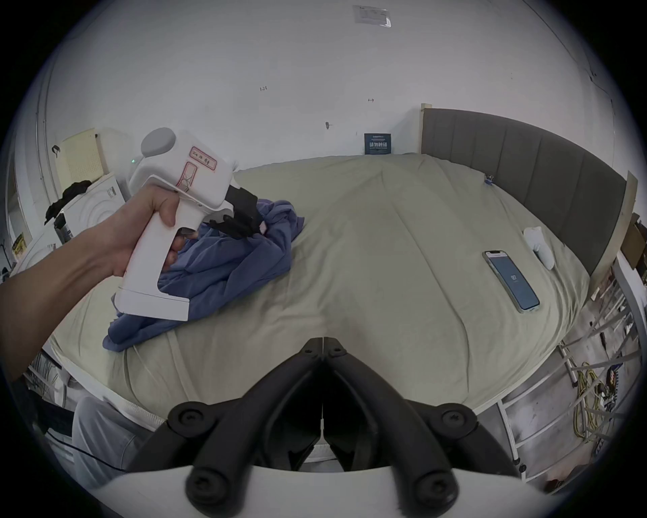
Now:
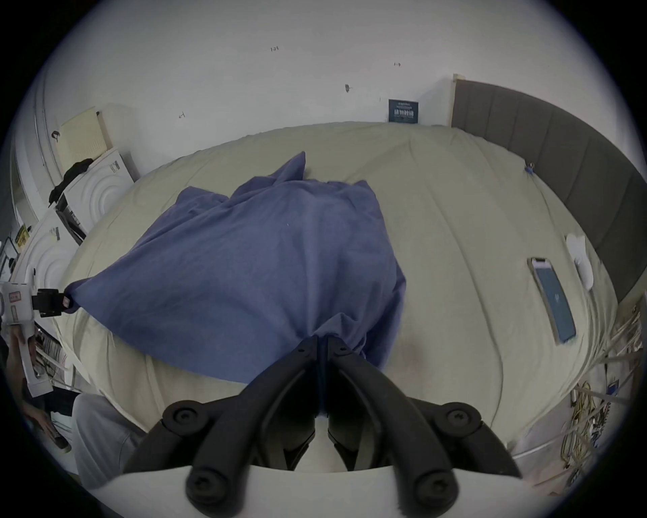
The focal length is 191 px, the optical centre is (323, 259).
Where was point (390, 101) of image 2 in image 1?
[366, 135]
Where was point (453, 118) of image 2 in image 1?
[422, 145]
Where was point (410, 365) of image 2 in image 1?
[386, 329]
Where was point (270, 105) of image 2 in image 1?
[258, 141]
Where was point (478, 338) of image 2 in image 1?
[437, 310]
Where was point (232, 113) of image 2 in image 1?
[223, 148]
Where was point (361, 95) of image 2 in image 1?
[339, 131]
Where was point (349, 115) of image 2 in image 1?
[329, 150]
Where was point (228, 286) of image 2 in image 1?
[246, 287]
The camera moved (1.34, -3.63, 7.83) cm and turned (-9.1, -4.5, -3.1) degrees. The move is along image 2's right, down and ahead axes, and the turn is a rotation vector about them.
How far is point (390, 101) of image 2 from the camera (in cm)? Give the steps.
Same point in image 1: (366, 135)
Lens distortion: too large to triangulate
Estimated depth ≈ 75.0 cm
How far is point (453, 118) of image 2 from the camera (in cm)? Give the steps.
Same point in image 1: (422, 145)
Lens distortion: too large to triangulate
Estimated depth ≈ 67.1 cm
